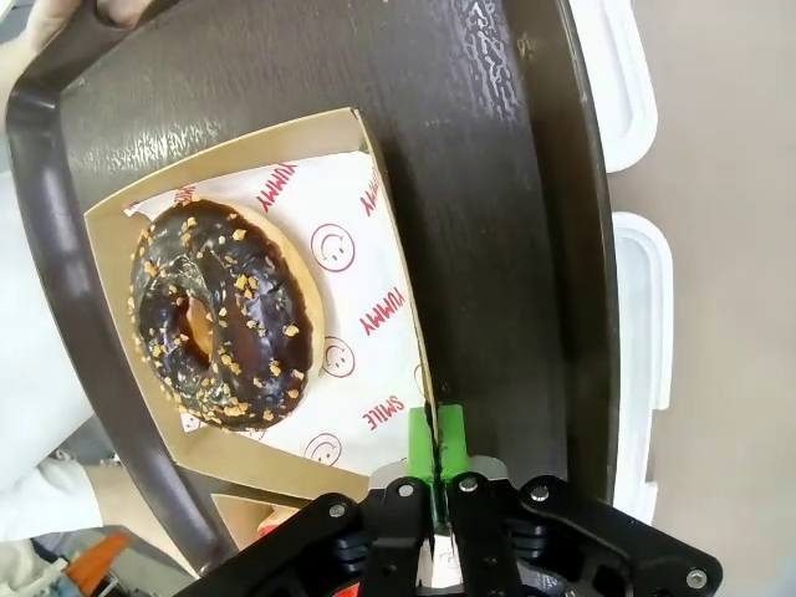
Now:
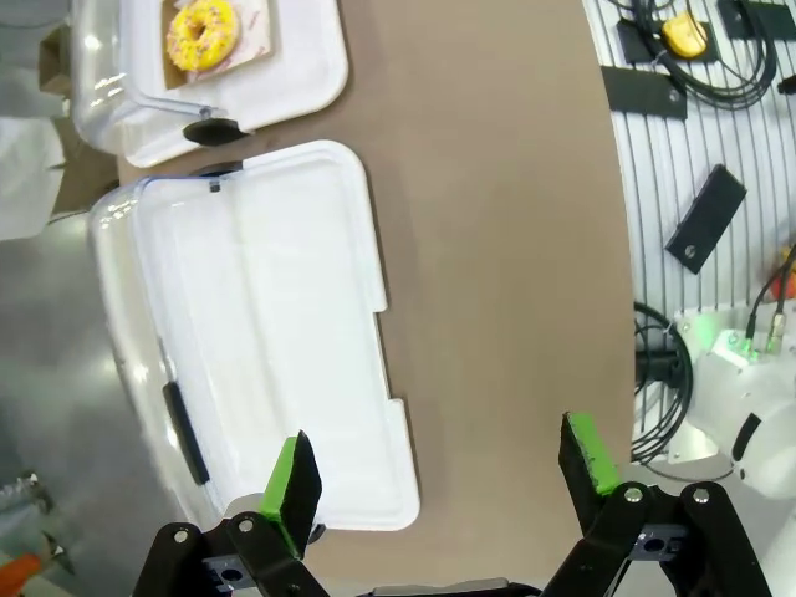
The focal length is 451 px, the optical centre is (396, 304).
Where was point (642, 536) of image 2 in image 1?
on the gripper
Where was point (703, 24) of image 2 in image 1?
out of view
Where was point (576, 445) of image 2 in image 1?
on the gripper
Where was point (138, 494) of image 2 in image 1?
hidden
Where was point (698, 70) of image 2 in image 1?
out of view
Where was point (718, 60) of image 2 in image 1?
out of view
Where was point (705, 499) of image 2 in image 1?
on the gripper
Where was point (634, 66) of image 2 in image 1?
out of view
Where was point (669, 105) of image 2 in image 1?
out of view
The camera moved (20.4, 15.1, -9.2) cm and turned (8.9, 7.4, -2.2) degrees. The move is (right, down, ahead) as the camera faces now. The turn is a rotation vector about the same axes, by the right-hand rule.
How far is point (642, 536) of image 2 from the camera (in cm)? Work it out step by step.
Match in image 1: it moves with the camera, so can't triangulate
Estimated depth: about 8.9 cm
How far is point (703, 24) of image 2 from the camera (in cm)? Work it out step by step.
Match in image 1: out of view, so can't triangulate
Estimated depth: about 42.8 cm
